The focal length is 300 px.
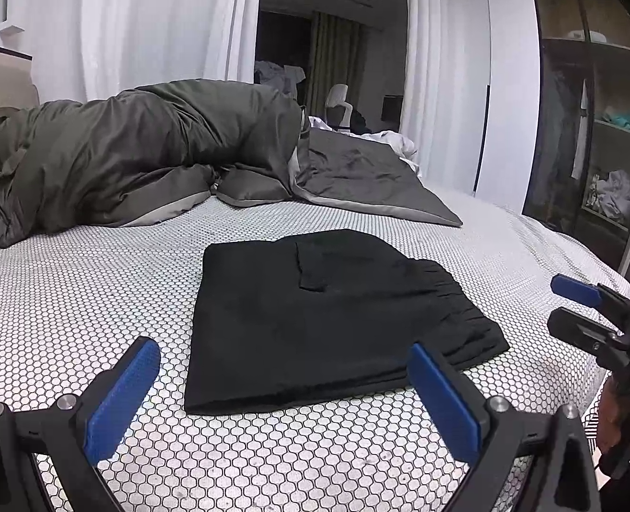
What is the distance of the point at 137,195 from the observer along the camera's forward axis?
57.8 centimetres

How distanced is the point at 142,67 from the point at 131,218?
1.615 metres

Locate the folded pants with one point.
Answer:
(328, 311)

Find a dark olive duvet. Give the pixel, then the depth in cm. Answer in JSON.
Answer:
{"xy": [114, 159], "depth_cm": 52.0}

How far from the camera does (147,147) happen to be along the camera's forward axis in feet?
1.952

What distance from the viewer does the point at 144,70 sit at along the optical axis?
144.9 centimetres

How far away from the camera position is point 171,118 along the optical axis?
2.192 ft

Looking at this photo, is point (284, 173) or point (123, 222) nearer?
point (123, 222)

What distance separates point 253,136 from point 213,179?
0.590ft

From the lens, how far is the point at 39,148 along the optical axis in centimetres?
43.1

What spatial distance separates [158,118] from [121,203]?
25.7cm

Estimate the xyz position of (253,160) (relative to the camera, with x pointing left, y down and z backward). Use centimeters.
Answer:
(18.2, -29.1, -86.5)

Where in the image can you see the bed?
(51, 316)

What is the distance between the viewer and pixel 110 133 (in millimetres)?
525

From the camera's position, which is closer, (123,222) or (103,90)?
(123,222)

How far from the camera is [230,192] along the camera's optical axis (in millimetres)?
764

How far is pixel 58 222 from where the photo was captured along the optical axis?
0.459m

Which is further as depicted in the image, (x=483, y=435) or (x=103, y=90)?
(x=103, y=90)

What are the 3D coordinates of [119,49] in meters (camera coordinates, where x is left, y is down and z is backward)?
(1.247, -1.387, -1.292)

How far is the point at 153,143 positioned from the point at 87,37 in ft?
5.473
